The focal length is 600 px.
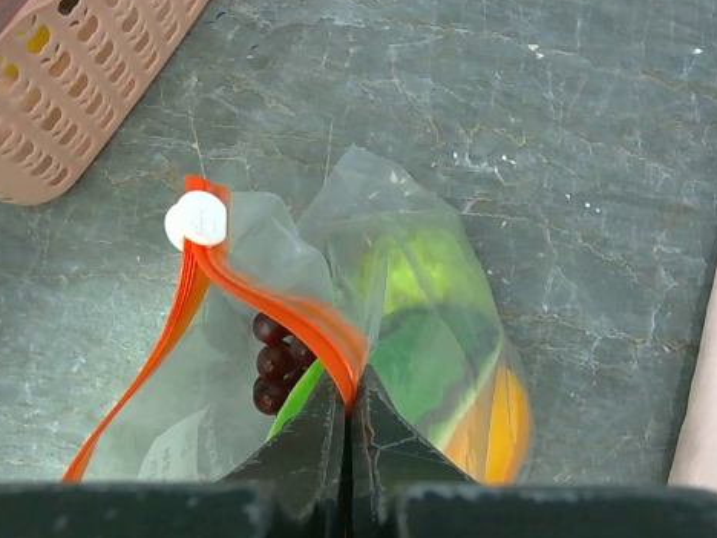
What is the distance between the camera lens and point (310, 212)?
0.38 metres

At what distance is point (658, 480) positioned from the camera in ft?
1.16

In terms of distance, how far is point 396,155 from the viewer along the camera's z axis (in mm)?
385

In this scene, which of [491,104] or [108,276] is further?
[491,104]

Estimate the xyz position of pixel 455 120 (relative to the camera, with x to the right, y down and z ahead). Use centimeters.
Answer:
(6.2, -9.5, 39.0)

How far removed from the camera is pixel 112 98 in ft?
1.13

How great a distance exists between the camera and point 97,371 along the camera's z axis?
0.36 meters

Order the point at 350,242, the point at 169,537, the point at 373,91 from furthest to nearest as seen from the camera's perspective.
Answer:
1. the point at 373,91
2. the point at 350,242
3. the point at 169,537

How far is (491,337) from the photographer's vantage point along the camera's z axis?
1.142ft

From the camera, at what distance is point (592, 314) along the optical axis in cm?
37.1

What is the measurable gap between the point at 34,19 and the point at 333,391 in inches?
8.67

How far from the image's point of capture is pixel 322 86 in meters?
0.39

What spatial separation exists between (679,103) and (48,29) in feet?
1.21

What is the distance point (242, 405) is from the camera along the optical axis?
349mm

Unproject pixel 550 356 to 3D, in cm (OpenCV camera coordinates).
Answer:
(11.8, 5.4, 36.6)

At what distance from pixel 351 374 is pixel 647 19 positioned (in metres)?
0.39

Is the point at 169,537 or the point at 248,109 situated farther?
the point at 248,109

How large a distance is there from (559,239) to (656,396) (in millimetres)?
113

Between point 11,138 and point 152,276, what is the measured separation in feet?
0.40

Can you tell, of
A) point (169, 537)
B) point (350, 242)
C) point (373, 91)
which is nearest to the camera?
point (169, 537)

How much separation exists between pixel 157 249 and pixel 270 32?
159 mm

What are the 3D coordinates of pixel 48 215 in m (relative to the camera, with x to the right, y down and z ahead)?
(-0.193, -0.033, 0.372)
